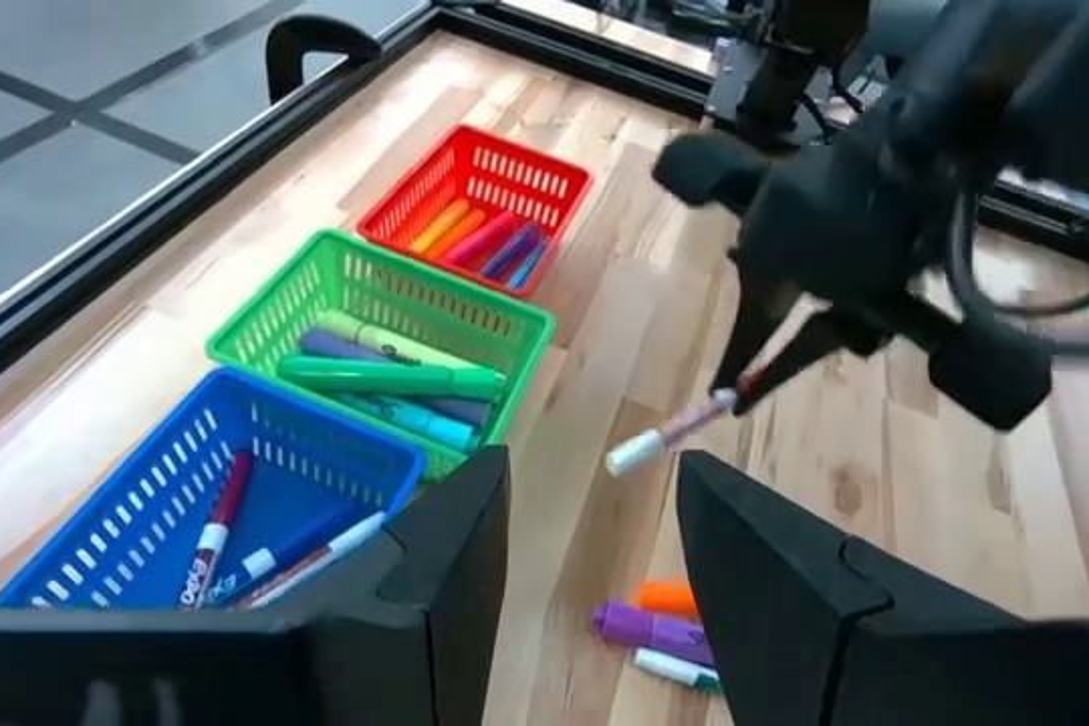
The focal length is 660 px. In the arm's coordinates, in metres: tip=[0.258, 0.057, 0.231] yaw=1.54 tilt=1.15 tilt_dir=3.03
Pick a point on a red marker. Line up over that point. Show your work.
Red marker: at (240, 474)
Where the gripper would land: below the image
Error right in the image ≈ -0.129 m
Error up in the image ≈ 0.130 m
Image right, in the arm's axes = (cos(yaw), sin(yaw)) = (cos(1.54), sin(1.54)) = (0.031, 1.000)
Image up, in the arm's axes = (-sin(yaw), cos(yaw)) = (-1.000, 0.031)
Move = error right × image right + error up × image up = -0.129 × (0.031, 1.000) + 0.130 × (-1.000, 0.031) = (-0.134, -0.125) m
New position = tip + move = (0.258, 0.057) + (-0.134, -0.125) = (0.124, -0.068) m
Distance to move = √((-0.134)² + (-0.125)²) = 0.183 m
Lined up before moving (within 0.02 m)? 0.183 ≥ 0.02, so no
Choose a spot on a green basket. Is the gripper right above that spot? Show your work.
Green basket: at (343, 273)
Where the gripper would land: below the image
Error right in the image ≈ -0.106 m
Error up in the image ≈ 0.261 m
Image right, in the arm's axes = (cos(yaw), sin(yaw)) = (cos(1.54), sin(1.54)) = (0.031, 1.000)
Image up, in the arm's axes = (-sin(yaw), cos(yaw)) = (-1.000, 0.031)
Move = error right × image right + error up × image up = -0.106 × (0.031, 1.000) + 0.261 × (-1.000, 0.031) = (-0.264, -0.098) m
New position = tip + move = (0.258, 0.057) + (-0.264, -0.098) = (-0.006, -0.041) m
Distance to move = √((-0.264)² + (-0.098)²) = 0.282 m
Lined up (within 0.02 m)? 0.282 ≥ 0.02, so no
